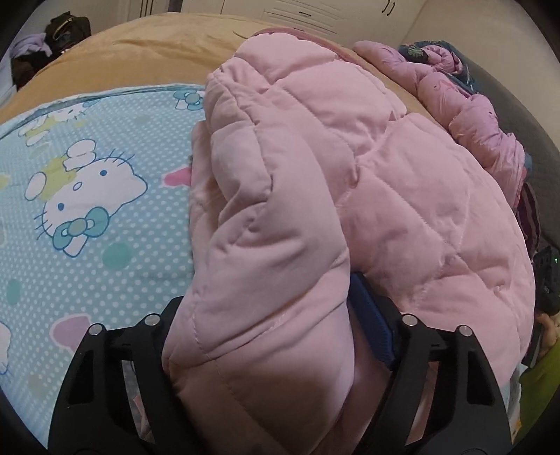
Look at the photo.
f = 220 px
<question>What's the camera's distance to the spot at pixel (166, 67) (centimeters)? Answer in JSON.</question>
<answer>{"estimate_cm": 22.7}</answer>
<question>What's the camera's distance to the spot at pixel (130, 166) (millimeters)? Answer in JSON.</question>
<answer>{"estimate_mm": 134}</answer>
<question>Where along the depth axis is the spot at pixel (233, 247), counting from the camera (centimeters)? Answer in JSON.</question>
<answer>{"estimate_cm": 7.0}</answer>
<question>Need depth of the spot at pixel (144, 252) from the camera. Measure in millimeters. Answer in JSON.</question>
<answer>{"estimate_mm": 111}</answer>
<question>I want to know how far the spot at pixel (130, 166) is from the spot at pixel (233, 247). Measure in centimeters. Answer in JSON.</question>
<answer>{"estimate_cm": 12.9}</answer>
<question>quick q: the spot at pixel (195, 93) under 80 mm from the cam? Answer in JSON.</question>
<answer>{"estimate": false}</answer>
